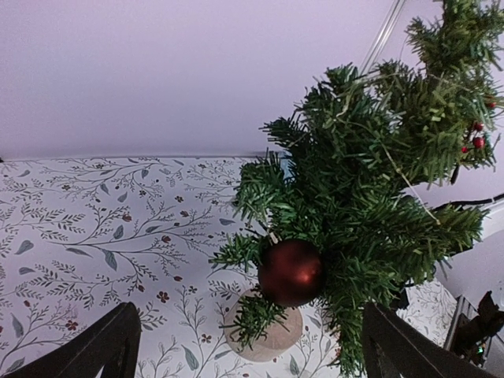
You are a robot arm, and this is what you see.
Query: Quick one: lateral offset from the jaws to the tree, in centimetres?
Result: Right 7.3 centimeters.
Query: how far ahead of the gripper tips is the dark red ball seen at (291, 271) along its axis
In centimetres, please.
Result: 6.0 centimeters.
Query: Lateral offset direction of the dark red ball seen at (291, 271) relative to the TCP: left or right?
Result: Right.
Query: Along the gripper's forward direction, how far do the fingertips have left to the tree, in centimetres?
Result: 7.7 centimeters.
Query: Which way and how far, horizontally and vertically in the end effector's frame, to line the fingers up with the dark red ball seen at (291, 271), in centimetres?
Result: Right 2.6 centimeters, then down 3.0 centimeters.
